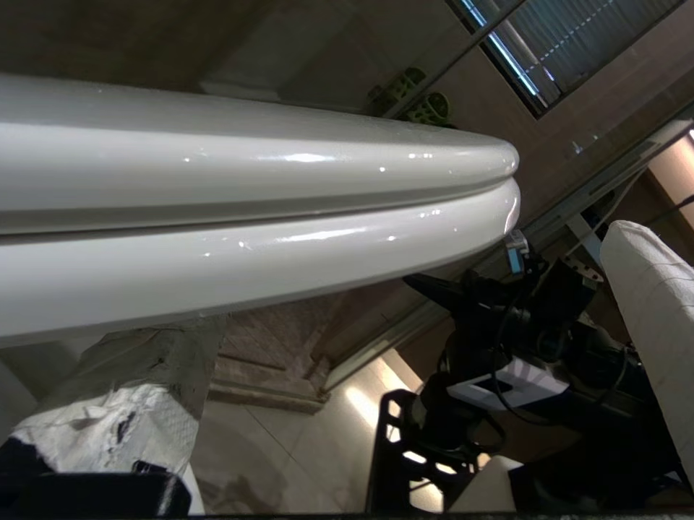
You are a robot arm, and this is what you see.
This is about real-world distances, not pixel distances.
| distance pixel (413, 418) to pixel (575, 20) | 1345 millimeters. |
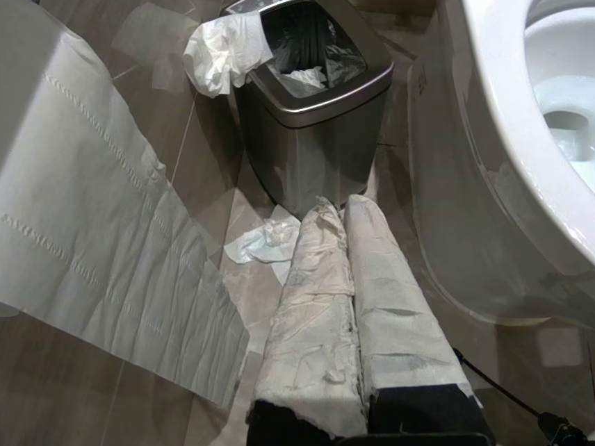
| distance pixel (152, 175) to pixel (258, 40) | 353 millimeters. |
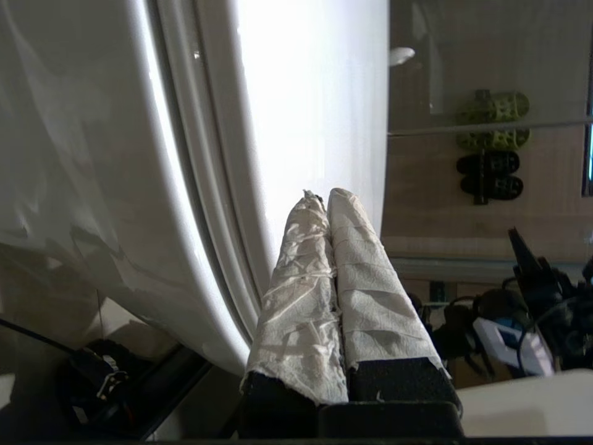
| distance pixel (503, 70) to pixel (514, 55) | 58 millimeters. |
